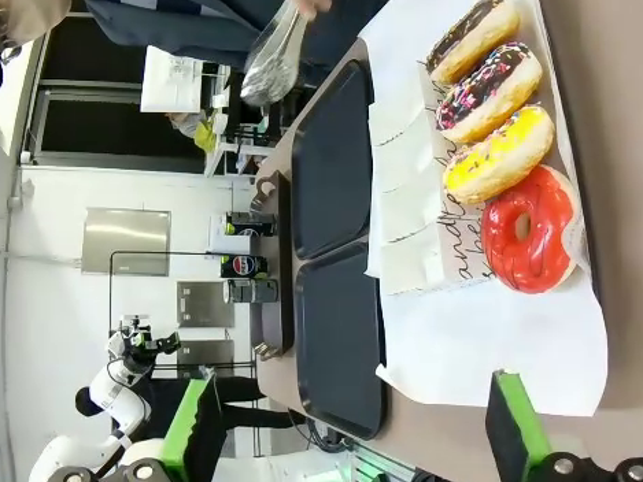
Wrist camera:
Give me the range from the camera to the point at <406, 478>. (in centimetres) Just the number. 81.6
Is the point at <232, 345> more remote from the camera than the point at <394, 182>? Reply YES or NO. YES
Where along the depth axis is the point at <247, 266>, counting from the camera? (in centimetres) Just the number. 111.7
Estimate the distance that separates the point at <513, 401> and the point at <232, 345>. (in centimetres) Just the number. 427.3
